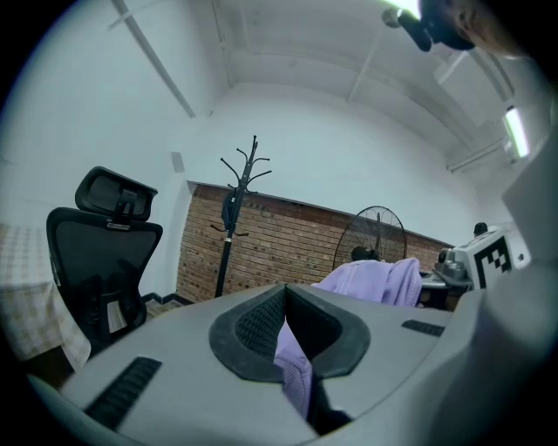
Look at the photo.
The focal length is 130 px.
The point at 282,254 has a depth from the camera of 124.0 centimeters.
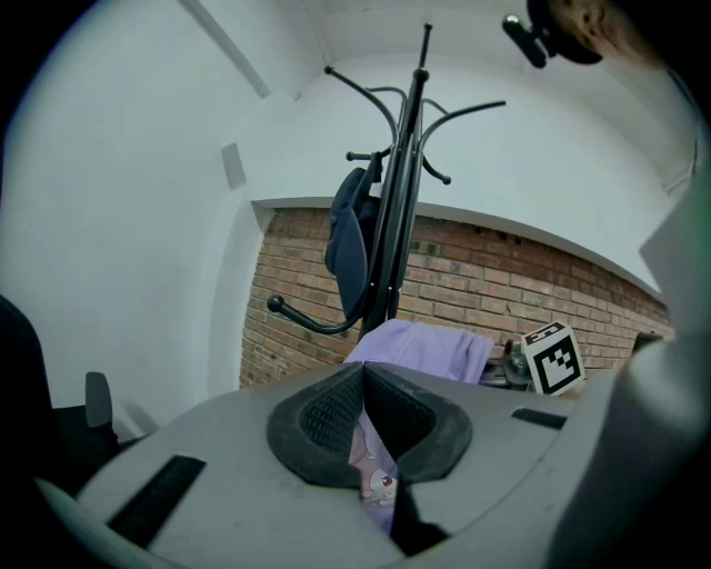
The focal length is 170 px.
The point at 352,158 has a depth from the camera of 30.8 centimeters.
